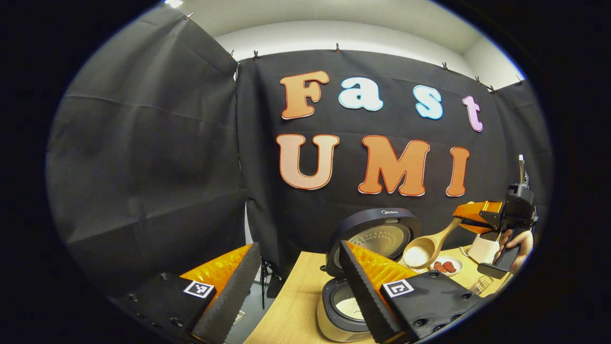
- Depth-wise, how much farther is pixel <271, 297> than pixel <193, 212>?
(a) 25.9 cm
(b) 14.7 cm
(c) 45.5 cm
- c
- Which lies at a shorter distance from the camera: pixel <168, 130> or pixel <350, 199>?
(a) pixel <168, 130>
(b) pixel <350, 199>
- a
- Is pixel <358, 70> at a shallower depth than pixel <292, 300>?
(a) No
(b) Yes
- a
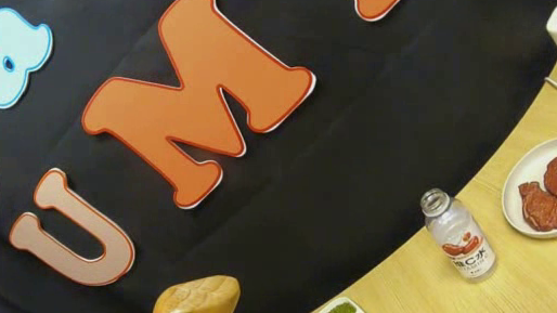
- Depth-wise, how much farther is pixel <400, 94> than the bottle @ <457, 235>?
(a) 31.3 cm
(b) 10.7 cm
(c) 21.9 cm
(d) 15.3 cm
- c
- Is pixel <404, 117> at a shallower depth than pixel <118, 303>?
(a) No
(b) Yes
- b
